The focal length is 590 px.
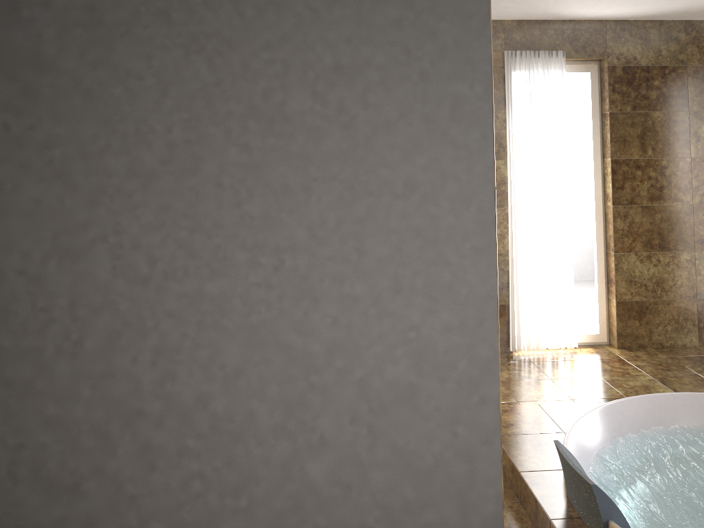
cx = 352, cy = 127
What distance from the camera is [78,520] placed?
0.55m

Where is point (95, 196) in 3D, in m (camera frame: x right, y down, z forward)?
(-0.25, 0.07, 0.57)

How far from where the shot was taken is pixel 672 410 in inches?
120

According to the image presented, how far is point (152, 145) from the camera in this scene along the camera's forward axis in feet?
1.88

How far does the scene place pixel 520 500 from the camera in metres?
2.51

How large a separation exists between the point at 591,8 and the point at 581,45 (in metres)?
0.41

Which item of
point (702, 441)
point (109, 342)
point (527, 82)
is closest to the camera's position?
point (109, 342)

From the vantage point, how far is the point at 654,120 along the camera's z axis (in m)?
4.57

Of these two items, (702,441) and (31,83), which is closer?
(31,83)

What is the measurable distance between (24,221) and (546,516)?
238 cm

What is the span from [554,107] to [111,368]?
14.2ft

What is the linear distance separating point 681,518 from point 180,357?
99.6 inches

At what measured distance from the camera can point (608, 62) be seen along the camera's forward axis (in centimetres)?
457

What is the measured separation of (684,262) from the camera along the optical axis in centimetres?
452

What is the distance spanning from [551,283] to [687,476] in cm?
193

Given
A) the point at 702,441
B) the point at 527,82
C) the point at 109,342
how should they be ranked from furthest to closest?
1. the point at 527,82
2. the point at 702,441
3. the point at 109,342

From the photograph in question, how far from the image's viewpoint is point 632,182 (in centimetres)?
453

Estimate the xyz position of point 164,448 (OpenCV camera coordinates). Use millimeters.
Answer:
(-177, 303, 560)

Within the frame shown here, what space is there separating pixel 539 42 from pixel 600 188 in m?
1.23

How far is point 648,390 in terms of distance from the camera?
368 cm

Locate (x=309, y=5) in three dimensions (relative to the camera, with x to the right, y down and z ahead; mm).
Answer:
(-42, -122, 591)

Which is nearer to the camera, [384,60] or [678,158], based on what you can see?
[384,60]

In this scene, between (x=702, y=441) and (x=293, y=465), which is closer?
(x=293, y=465)
